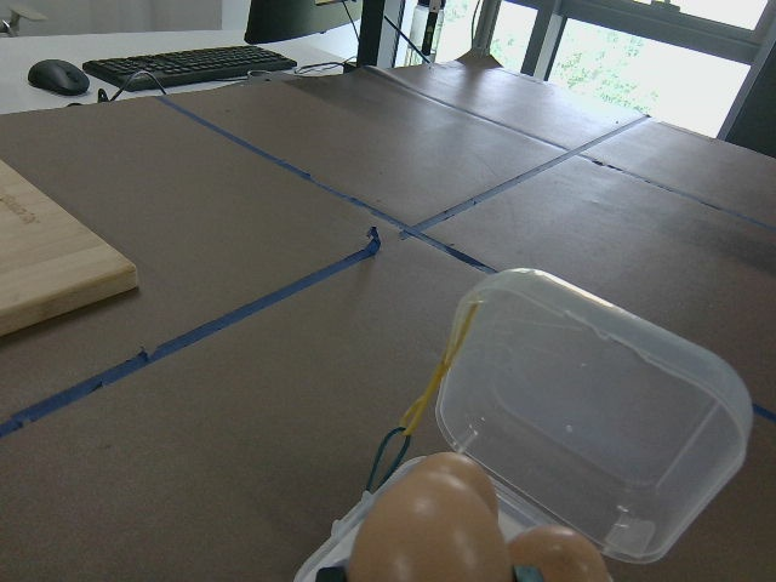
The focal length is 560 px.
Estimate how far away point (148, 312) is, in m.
0.362
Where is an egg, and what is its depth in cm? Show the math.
Position in the image: (429, 530)
Endpoints: (360, 526), (497, 526)
Size in pixels = 497 - 360 = 137 px
True size ≈ 3.8 cm
Distance from the camera = focal length · true size / size in pixels = 560 · 3.8 / 137 = 15.5 cm
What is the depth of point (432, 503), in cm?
15.4
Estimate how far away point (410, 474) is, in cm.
17.2
